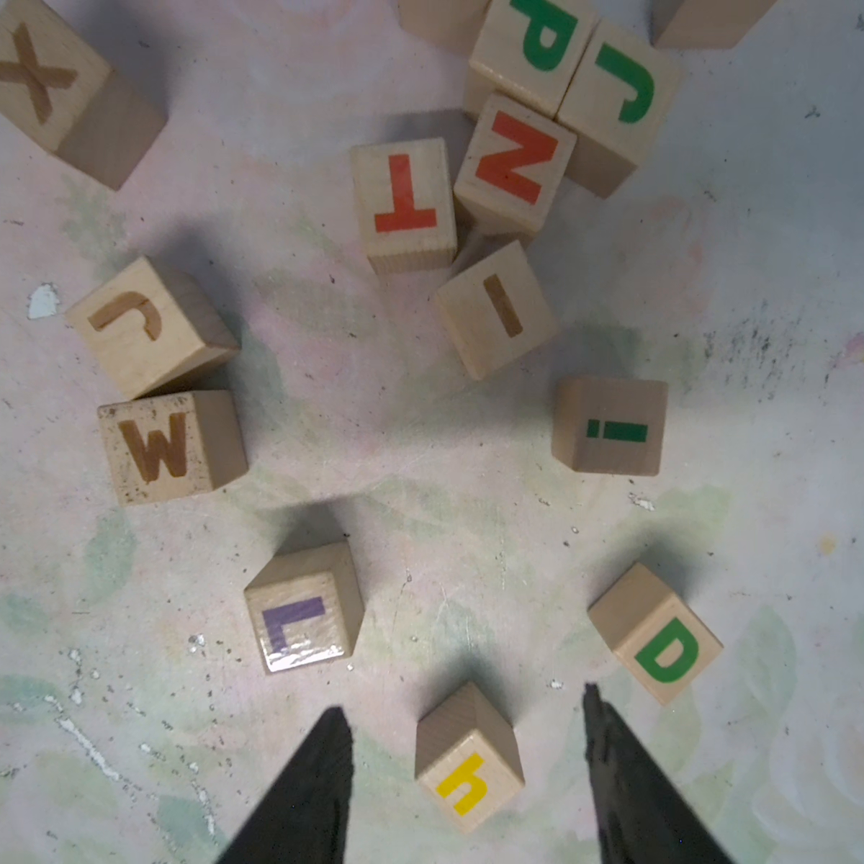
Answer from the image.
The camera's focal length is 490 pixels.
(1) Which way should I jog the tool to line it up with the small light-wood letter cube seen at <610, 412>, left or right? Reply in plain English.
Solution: Compared with the jaws, the small light-wood letter cube seen at <610, 412> is off to the right.
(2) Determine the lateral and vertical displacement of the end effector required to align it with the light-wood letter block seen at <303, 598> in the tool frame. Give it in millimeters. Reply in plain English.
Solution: The alignment correction needed for the light-wood letter block seen at <303, 598> in the tool frame is 51 mm left and 26 mm down.
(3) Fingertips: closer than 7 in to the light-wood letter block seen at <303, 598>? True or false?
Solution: true
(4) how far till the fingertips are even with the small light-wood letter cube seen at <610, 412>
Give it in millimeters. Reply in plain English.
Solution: The along-axis distance from the fingertips to the small light-wood letter cube seen at <610, 412> works out to 84 mm.
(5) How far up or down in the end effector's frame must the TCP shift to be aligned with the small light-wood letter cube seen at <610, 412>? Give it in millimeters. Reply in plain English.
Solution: In the gripper frame, the vertical correction needed to align with the small light-wood letter cube seen at <610, 412> is 26 mm up.
